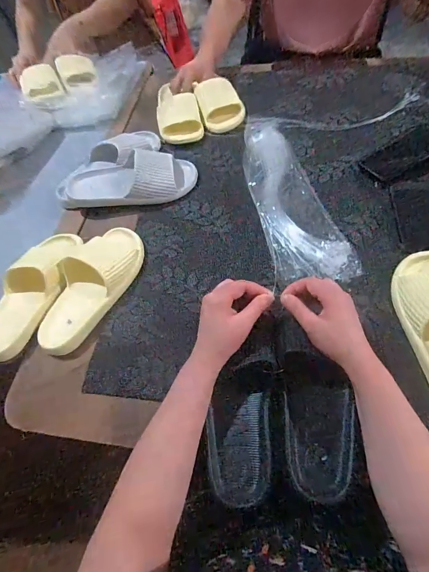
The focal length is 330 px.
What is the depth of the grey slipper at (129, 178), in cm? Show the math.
Edge pixels: (63, 181), (198, 175)
Actual size across the line of sight ≈ 27.2 cm
Size in the image = sqrt((198 - 63)^2 + (181 - 175)^2) = 135 px
Distance from the camera = focal length * actual size / size in the image = 330 * 27.2 / 135 = 66.5 cm
